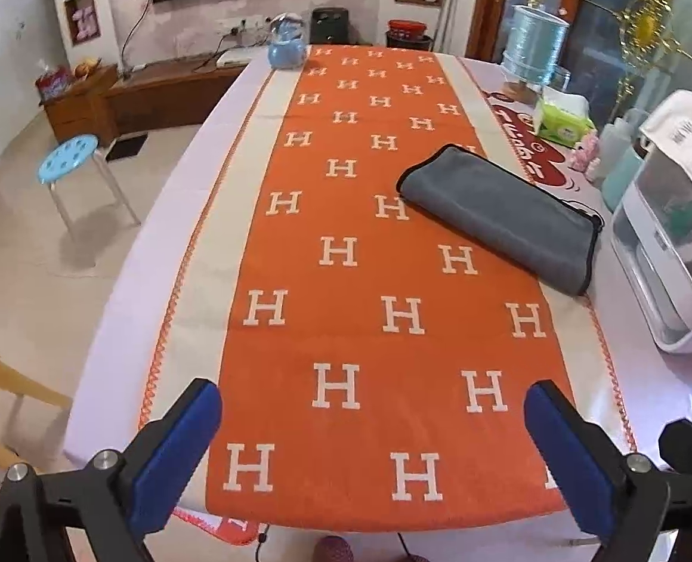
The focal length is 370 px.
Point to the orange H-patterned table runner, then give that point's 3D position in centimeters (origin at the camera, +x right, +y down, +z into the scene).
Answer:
[371, 317], at (2.8, 4.0, 39.6)

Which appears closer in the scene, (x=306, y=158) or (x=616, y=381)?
(x=616, y=381)

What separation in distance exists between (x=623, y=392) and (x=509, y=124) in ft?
1.98

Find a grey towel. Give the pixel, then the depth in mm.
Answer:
(503, 216), 480 mm

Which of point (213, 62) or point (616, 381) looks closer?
point (616, 381)

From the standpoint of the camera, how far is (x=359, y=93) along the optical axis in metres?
0.74

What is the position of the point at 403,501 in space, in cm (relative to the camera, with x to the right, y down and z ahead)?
(4.8, 19.4, 27.8)

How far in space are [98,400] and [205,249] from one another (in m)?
0.23

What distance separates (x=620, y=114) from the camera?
2.024 feet

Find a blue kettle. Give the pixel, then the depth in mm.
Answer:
(285, 49), 797 mm

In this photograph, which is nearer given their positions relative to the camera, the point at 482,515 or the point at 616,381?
the point at 482,515

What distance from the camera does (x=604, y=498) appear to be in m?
0.06

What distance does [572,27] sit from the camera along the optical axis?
72.0cm

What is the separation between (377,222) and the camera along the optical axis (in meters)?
0.49

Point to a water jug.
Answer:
[538,43]

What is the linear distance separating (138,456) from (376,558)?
3.373 feet

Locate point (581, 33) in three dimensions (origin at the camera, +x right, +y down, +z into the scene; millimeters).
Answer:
(645, -699, 691)

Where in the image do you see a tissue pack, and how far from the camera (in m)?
(562,120), 0.623 m

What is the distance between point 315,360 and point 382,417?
89 millimetres

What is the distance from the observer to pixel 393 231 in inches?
18.72

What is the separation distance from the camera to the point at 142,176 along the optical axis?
5.855 feet

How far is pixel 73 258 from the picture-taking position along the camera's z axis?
1445 mm
